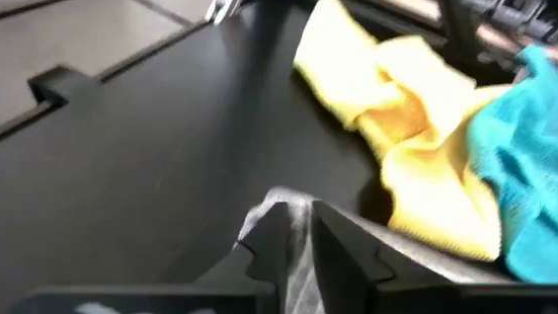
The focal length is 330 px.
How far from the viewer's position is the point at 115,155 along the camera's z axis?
0.625 ft

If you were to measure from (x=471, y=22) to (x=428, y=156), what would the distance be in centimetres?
18.6

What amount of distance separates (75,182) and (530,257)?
269 mm

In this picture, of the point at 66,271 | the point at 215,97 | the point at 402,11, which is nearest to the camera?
the point at 66,271

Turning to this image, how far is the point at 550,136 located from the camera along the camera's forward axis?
0.894 feet

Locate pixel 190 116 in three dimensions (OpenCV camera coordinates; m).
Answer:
(-0.061, -0.028, 0.225)

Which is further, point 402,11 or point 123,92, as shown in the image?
point 402,11

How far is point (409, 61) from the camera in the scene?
283 millimetres

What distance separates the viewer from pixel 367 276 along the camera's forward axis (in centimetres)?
6.1

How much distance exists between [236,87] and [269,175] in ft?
0.287

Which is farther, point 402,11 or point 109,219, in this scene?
point 402,11

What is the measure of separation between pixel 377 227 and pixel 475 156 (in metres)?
0.082

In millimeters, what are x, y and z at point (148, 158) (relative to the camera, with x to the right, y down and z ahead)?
(-79, 1, 194)

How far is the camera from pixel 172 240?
0.165 m

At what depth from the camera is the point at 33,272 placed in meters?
0.141

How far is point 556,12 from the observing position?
0.377 ft

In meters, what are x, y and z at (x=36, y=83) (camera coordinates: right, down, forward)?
(-0.166, -0.050, 0.216)

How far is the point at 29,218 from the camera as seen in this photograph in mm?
156

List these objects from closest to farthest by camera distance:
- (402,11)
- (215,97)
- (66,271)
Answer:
(66,271)
(215,97)
(402,11)

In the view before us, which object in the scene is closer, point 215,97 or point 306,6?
point 215,97

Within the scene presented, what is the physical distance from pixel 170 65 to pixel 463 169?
22.3 centimetres

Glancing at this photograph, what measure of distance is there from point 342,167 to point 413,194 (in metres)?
0.051

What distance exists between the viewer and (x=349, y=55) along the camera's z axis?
270 millimetres
